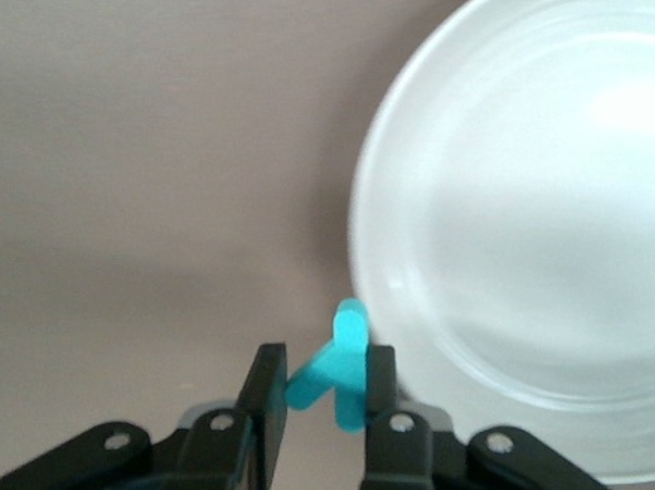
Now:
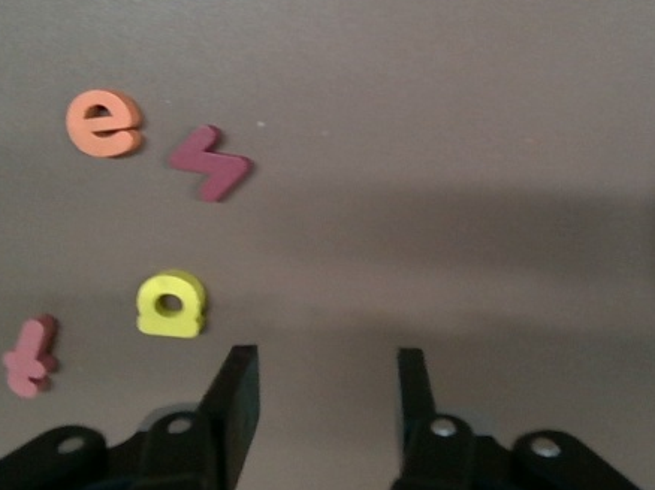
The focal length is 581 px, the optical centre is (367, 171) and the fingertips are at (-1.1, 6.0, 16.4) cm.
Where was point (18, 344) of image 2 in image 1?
out of view
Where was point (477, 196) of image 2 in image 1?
[124, 139]
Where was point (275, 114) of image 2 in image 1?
out of view
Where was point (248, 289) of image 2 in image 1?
out of view
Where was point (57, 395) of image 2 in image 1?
out of view
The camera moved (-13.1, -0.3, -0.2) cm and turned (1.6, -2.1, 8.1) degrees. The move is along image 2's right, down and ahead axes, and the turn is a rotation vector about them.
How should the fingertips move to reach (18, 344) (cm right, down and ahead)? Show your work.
Same point in image 1: out of view, so can't triangulate
Estimated depth ≈ 23.1 cm
Right of the camera ≈ -14.0 cm
Down from the camera ≈ 7.0 cm
Offset = (right, down, depth) - fingertips = (-14.0, 7.0, 23.1) - (-1.1, 6.0, 16.4) = (-12.9, 1.0, 6.7) cm
Is that point where the fingertips would close? no
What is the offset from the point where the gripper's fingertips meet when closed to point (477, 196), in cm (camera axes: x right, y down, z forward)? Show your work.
Same point in image 1: (124, 139)
Lens distortion: small
Corrected for the turn = (124, 139) rotated by (-1.6, 2.1, -8.1) degrees = (148, 188)
Shift in x = 148 - 477 = -329 px
Pixels from centre = 148 - 367 = -219 px
Depth = (focal length · move right - pixels from centre · move ahead) / shift = (581 · (-13.1) - (-219) · (-0.2)) / (-329) = (-7611.1 - 43.8) / (-329) = -7654.9 / (-329) = 23.3 cm
Right of the camera = (x - centre x) · depth / focal length = (477 - 367) · 23.3 / 581 = 4.4 cm
Down from the camera = (y - centre y) · depth / focal length = (196 - 171) · 23.3 / 581 = 1.0 cm
Offset = (right, down, depth) - fingertips = (4.4, 1.0, 23.3) - (-1.1, 6.0, 16.4) = (5.5, -5.0, 6.9) cm
Is that point where the fingertips would close? no
